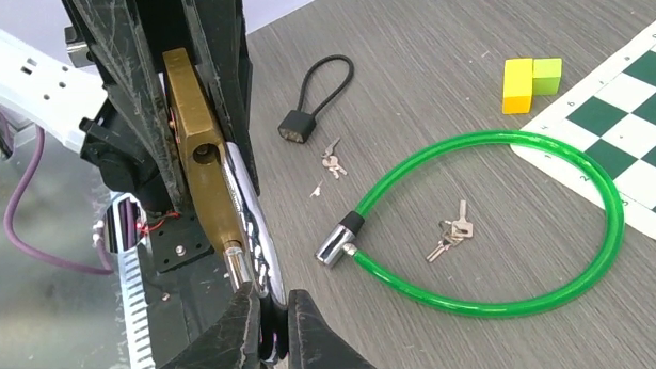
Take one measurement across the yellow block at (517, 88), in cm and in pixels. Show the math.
Actual span ≈ 5.4 cm
Opposite edges: (517, 59), (517, 113)
Span in the image = 113 − 59 = 54 px
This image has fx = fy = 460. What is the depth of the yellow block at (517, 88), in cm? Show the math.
Distance = focal length × actual span ÷ span in the image = 460 × 5.4 ÷ 54 = 46.0 cm
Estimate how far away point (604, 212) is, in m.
0.386
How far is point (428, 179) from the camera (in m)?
0.457
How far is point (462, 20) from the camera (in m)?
0.546
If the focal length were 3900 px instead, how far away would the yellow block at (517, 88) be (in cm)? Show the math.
Distance = focal length × actual span ÷ span in the image = 3900 × 5.4 ÷ 54 = 390.0 cm
